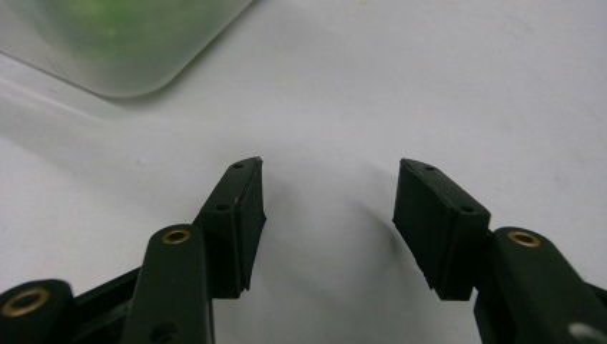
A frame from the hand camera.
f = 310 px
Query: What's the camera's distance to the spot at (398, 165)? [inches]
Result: around 5.0in
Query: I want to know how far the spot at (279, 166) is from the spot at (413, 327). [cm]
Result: around 7.0cm
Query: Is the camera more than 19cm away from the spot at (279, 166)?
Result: nope
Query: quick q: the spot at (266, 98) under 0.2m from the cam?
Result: yep
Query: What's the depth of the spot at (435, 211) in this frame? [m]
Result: around 0.073m
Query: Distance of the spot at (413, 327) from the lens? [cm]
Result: around 9.6cm
